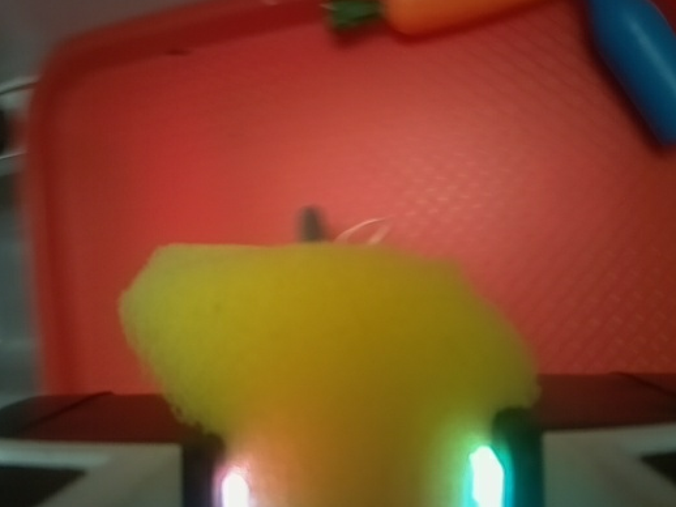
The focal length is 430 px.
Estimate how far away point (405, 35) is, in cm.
23.5
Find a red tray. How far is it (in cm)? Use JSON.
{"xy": [191, 124], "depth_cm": 25.5}
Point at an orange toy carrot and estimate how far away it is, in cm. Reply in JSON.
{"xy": [420, 4], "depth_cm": 21.6}
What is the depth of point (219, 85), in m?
0.25
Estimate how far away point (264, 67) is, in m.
0.25
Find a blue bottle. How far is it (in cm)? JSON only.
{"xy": [638, 43], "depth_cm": 19.3}
